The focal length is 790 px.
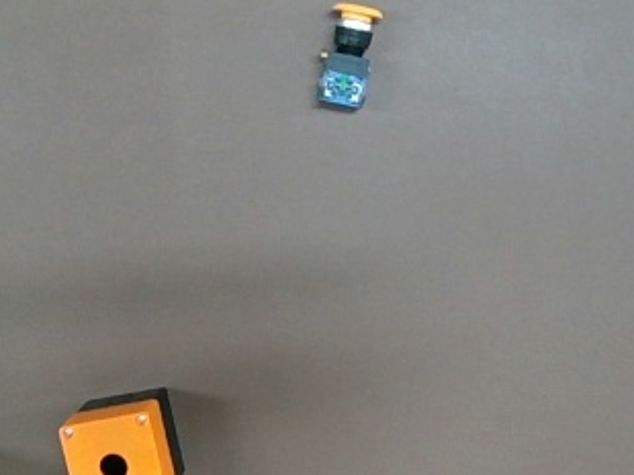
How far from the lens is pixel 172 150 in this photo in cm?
64.8

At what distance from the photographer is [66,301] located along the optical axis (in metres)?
0.67

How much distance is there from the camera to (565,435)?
2.175 ft

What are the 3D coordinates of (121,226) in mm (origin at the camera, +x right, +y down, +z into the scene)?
(-161, -9, 658)

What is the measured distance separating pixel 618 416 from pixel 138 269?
42.1 cm

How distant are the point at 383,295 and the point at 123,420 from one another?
22.7 cm

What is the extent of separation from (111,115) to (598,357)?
1.469ft

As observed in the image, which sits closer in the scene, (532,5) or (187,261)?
(532,5)

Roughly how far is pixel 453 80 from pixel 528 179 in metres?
0.10

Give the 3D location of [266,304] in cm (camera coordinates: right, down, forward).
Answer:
(-4.1, 5.5, 66.1)

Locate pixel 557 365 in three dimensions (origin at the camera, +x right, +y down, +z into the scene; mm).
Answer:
(201, 107, 655)

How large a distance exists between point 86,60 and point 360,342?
0.32 metres

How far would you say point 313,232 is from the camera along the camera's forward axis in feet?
2.14

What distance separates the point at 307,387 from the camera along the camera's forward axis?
669mm

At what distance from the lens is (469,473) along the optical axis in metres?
0.67

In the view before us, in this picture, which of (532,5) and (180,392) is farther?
(180,392)

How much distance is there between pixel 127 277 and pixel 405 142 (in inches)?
10.05

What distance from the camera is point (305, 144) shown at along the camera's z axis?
642 mm

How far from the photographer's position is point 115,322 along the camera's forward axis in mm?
669

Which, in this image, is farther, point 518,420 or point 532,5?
point 518,420

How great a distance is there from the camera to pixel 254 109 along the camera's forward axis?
2.100 ft
